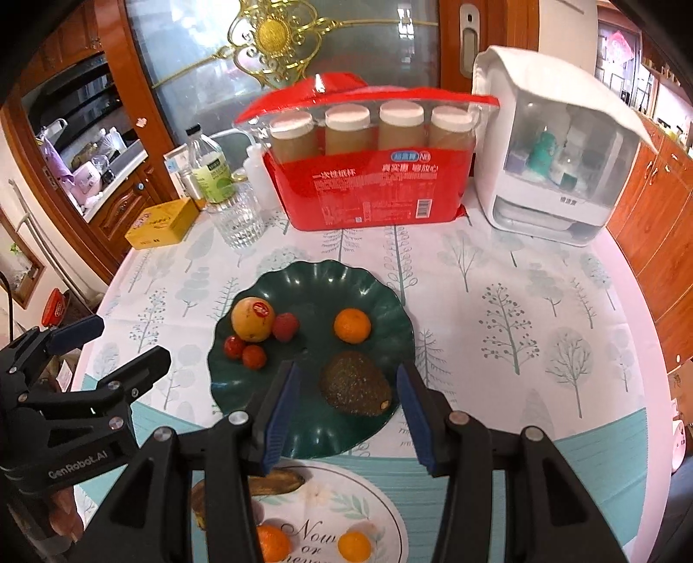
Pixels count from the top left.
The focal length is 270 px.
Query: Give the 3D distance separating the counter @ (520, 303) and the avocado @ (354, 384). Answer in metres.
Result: ~0.253 metres
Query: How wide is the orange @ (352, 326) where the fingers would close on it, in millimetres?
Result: ~42 millimetres
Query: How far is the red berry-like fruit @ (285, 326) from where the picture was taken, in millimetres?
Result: ~288 millimetres
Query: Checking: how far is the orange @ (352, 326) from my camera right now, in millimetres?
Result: ~280 millimetres
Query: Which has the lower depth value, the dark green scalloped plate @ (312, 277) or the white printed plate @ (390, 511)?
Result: the white printed plate
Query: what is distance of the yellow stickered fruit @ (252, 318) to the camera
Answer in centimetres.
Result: ~28.0 centimetres
